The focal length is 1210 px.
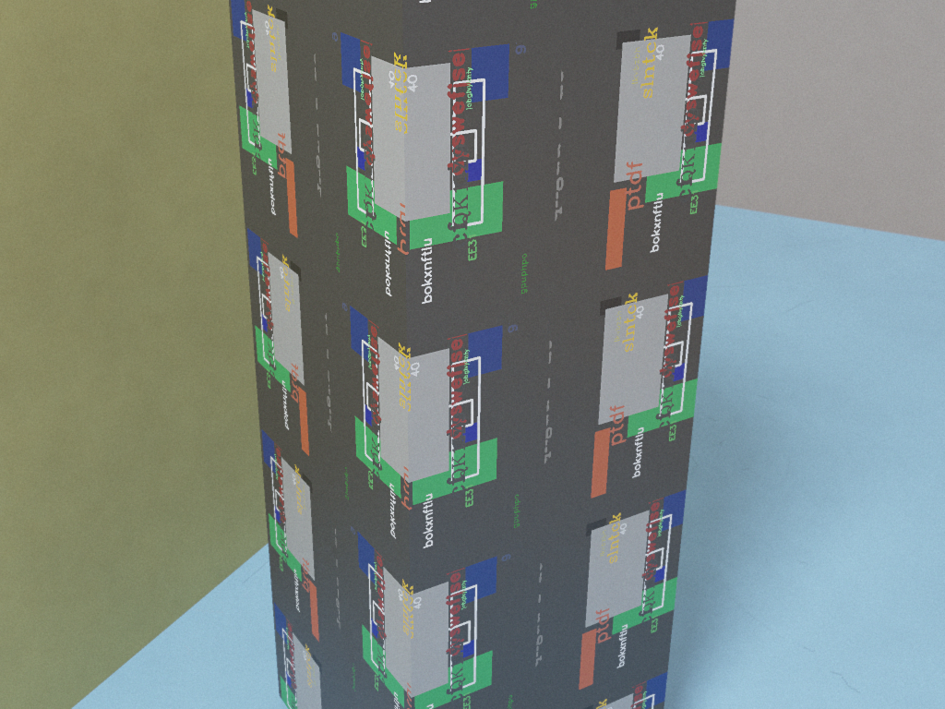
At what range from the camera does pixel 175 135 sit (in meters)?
0.31

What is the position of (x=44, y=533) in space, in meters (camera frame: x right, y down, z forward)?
(-0.105, 0.044, 0.295)

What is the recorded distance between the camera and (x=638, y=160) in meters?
0.22

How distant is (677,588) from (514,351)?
17.2 cm

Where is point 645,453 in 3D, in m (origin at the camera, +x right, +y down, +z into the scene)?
(0.036, 0.021, 0.252)

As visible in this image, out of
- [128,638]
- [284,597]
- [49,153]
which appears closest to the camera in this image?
[49,153]

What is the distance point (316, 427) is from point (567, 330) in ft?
0.20

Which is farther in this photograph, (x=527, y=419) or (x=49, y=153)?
(x=49, y=153)

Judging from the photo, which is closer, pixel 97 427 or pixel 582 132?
pixel 582 132

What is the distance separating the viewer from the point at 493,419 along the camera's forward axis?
8.90 inches

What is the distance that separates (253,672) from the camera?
33.2 cm

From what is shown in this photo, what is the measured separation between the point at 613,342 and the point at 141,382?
140 mm

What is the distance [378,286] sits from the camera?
0.21 meters

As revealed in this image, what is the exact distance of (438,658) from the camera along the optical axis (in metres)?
0.24

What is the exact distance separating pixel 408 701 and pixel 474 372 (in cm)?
7.2

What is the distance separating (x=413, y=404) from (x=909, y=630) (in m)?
0.21

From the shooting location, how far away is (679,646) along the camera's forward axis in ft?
1.13

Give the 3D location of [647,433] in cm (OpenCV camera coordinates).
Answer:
(3.6, 1.6, 25.0)

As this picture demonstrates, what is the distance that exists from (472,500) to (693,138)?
80mm

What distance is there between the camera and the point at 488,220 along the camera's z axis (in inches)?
8.20

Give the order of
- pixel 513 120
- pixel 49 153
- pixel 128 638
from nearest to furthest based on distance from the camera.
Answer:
pixel 513 120
pixel 49 153
pixel 128 638

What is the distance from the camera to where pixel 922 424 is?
1.527 feet

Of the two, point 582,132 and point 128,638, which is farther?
point 128,638
